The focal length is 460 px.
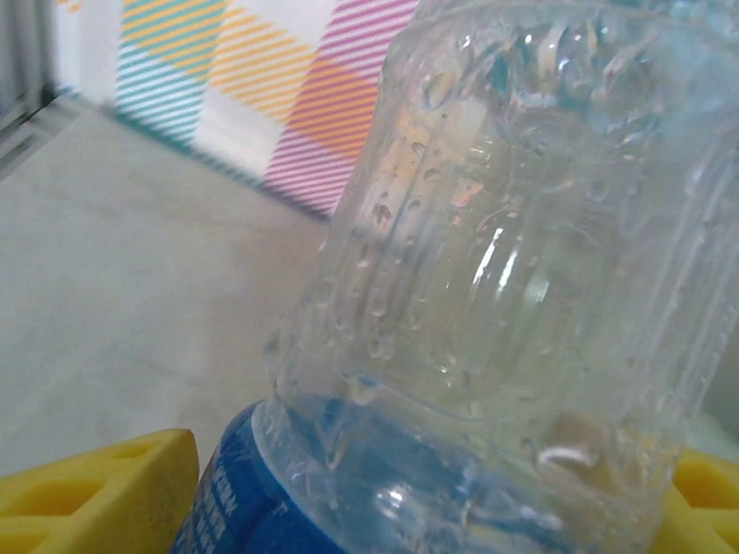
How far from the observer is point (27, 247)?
36.6cm

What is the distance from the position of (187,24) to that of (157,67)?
0.063 meters

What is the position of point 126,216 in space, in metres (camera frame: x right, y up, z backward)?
(-0.221, 0.058, -0.422)

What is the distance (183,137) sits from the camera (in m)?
0.516

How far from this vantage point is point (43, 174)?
1.337ft

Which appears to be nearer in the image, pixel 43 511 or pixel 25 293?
pixel 43 511

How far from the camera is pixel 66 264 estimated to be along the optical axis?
0.373 m

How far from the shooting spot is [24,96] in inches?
18.53

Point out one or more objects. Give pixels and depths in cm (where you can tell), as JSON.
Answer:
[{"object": "clear bottle", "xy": [508, 266]}, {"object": "tabletop", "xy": [127, 312], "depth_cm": 37.5}]

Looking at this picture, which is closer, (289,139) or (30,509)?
(30,509)

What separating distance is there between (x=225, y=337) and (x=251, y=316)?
3.3 cm

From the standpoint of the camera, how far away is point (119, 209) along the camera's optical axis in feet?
1.385

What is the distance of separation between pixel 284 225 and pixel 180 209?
0.109 meters

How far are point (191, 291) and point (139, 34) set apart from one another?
0.256 metres

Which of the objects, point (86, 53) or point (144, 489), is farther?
point (86, 53)

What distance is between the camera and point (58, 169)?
41.6 centimetres

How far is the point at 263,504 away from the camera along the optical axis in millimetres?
66

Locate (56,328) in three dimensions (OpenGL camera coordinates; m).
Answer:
(-0.235, -0.038, -0.343)
